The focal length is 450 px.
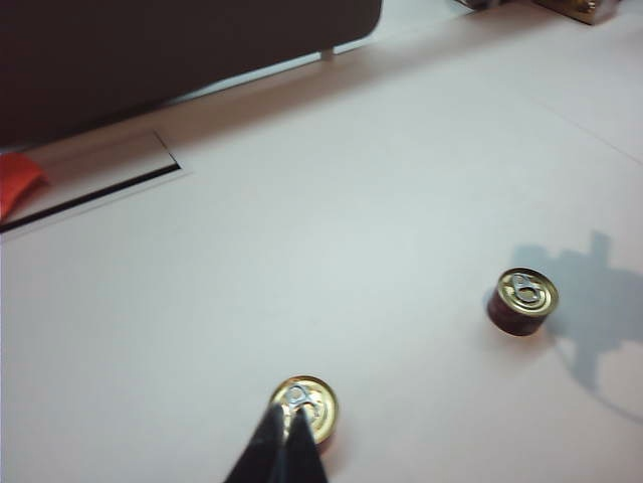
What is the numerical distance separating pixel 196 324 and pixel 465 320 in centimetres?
26.1

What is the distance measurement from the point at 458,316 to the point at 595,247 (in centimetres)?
19.5

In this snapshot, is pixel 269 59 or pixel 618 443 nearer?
pixel 618 443

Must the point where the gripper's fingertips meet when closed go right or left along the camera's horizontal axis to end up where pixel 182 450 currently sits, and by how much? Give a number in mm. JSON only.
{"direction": "left", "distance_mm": 108}

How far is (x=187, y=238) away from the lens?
508mm

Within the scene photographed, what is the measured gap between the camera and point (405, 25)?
0.870 m

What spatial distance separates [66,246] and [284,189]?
249 millimetres

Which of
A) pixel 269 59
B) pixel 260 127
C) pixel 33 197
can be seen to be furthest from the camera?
pixel 269 59

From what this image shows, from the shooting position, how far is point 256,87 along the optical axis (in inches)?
28.26

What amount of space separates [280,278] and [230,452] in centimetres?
17.3

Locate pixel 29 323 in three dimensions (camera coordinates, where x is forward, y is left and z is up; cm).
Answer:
(43.3, 28.4, -7.6)

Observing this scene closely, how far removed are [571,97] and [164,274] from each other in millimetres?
657

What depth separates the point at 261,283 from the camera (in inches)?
18.53

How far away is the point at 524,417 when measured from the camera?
1.270ft

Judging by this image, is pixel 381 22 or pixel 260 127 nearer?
pixel 260 127

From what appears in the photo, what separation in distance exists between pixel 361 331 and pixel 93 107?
457 mm

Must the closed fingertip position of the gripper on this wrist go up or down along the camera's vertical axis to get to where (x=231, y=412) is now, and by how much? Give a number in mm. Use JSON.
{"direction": "down", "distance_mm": 104}

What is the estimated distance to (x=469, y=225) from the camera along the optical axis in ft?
1.745

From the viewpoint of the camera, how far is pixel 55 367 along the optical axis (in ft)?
1.329

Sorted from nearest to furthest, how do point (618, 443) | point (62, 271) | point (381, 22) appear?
point (618, 443), point (62, 271), point (381, 22)

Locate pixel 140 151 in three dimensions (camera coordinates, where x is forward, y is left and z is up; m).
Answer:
(0.605, 0.251, 0.121)

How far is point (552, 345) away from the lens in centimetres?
43.2

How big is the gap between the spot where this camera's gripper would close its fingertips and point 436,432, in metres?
0.321

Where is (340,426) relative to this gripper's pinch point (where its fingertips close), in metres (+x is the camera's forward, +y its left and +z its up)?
(0.283, -0.018, -0.114)

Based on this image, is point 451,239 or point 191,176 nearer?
point 451,239

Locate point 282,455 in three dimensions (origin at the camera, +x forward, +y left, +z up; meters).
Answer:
(0.087, 0.009, -0.040)

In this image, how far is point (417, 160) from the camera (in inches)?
23.98
